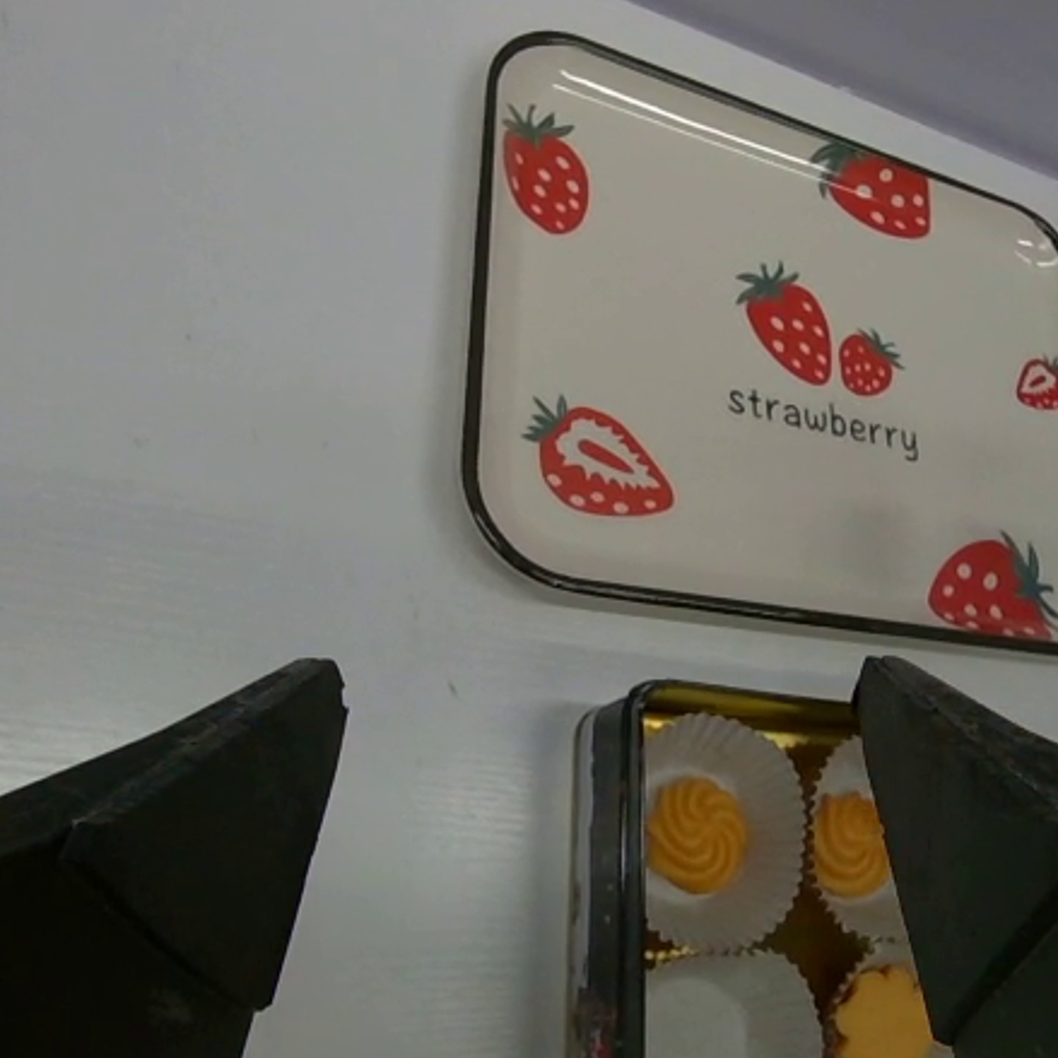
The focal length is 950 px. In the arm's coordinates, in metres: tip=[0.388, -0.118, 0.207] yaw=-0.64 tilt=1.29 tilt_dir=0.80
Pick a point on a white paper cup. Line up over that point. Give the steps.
White paper cup: pixel (733, 1030)
Going straight down, the gripper lands at: (379, 815)
Gap right in the image: about 0.131 m
Gap up in the image: about -0.070 m
Image right, in the arm's axes = (cos(yaw), sin(yaw)) = (cos(-0.64), sin(-0.64)) = (0.802, -0.597)
Image up, in the arm's axes = (-sin(yaw), cos(yaw)) = (0.597, 0.802)
Move = gap right * image right + gap up * image up = 0.131 * (0.802, -0.597) + (-0.070) * (0.597, 0.802) = (0.063, -0.134) m
Target = tip + move = (0.388, -0.118) + (0.063, -0.134) = (0.451, -0.252) m
Length of the move = sqrt(0.063^2 + (-0.134)^2) = 0.148 m
Lined up before the move (within 0.02 m)? 0.148 >= 0.02, so no
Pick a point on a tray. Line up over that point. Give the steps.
Tray: pixel (663, 451)
Going straight down, the gripper lands at: (379, 815)
Gap right in the image: about 0.103 m
Gap up in the image: about 0.154 m
Image right, in the arm's axes = (cos(yaw), sin(yaw)) = (cos(-0.64), sin(-0.64)) = (0.802, -0.597)
Image up, in the arm's axes = (-sin(yaw), cos(yaw)) = (0.597, 0.802)
Move = gap right * image right + gap up * image up = 0.103 * (0.802, -0.597) + 0.154 * (0.597, 0.802) = (0.175, 0.062) m
Target = tip + move = (0.388, -0.118) + (0.175, 0.062) = (0.563, -0.056) m
Length of the move = sqrt(0.175^2 + 0.062^2) = 0.186 m
Lined up before the move (within 0.02 m)? 0.186 >= 0.02, so no
